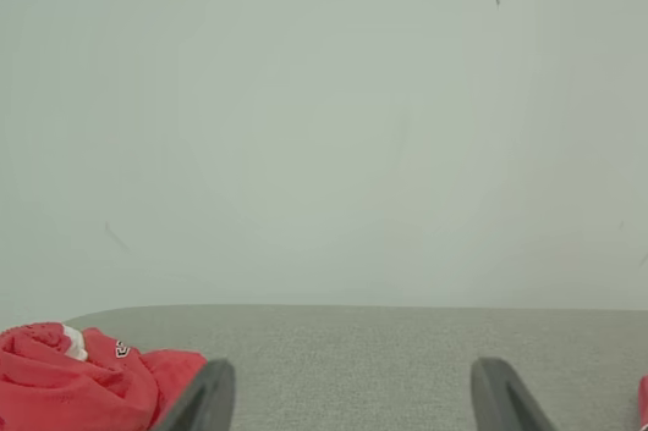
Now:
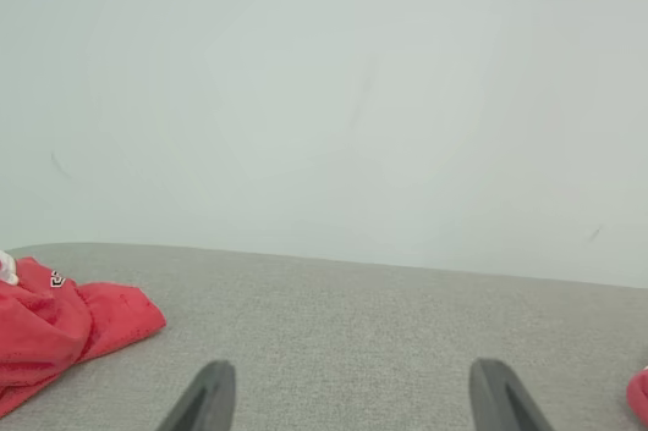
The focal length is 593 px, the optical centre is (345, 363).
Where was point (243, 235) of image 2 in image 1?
[291, 286]
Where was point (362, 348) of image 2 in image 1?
[423, 399]
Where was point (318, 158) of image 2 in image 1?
[359, 206]
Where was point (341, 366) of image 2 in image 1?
[404, 420]
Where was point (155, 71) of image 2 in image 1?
[198, 138]
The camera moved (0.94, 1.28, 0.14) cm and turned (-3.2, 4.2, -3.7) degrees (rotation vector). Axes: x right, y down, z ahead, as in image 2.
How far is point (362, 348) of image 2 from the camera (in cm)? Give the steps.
In image 1: (423, 399)
Lens distortion: small
With the camera's turn undone = (423, 399) rotated by (3.2, -4.2, 3.7) degrees = (378, 369)
Shift in y = 369 - 348 = 21 px
Pixels from centre = 369 - 363 = 6 px
Depth = (focal length × move down - pixels from centre × move ahead) / shift = (593 × 1.28 - 6 × 0.14) / 21 = (759.04 - 0.84) / 21 = 758.2 / 21 = 36.1 cm
